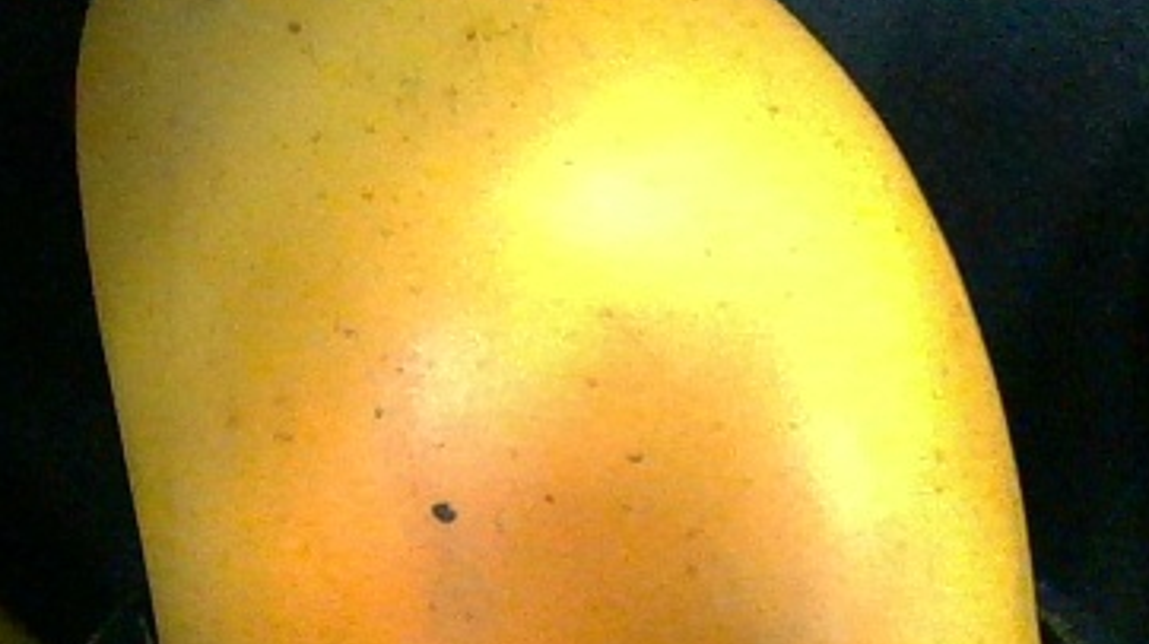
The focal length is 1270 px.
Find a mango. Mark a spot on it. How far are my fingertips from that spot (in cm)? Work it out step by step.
Where the fingertips would meet: pixel (601, 607), depth ≈ 10.0 cm
Mango: pixel (566, 502), depth ≈ 7.1 cm
Forward = object depth - fingertip depth = 7.1 - 10.0 = -2.9 cm
Right of the fingertips ≈ -0.4 cm
Down from the fingertips ≈ -1.2 cm
Distance = √(forward² + right² + down²) = √((-2.9)² + (-0.4)² + (-1.2)²) = 3.2 cm
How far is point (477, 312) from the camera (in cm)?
7.0
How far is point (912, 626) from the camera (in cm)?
7.2
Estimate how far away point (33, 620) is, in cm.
13.3
